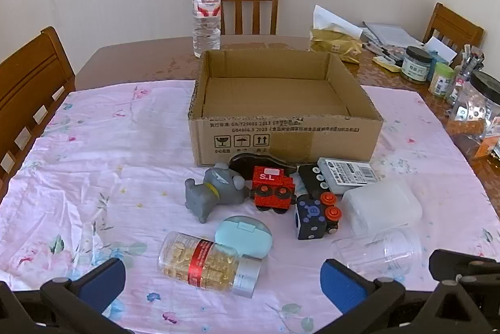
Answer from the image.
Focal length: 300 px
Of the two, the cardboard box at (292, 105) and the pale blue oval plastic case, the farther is the cardboard box.
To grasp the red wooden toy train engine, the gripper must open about 4.7 cm.
